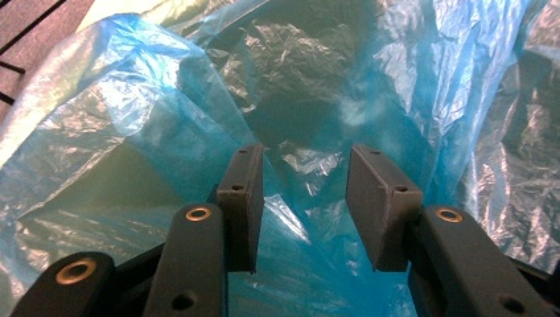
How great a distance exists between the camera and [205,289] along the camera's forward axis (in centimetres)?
5.0

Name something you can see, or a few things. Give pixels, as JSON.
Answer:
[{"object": "liner", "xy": [164, 132]}]

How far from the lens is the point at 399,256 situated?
0.076 metres

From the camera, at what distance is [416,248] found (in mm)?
68

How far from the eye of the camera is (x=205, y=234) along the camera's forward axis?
6.2 centimetres

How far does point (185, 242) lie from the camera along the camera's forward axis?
0.198 ft

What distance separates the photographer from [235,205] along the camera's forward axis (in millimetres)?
73

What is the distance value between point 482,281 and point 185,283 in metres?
0.051

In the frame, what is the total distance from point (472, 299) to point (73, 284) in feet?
0.223

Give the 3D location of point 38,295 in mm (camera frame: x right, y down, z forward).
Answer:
(-41, 23, 48)

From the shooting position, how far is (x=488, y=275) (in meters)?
0.050

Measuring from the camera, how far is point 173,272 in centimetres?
5.3

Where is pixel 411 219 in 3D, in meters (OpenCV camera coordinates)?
(0.033, 0.015, 0.072)
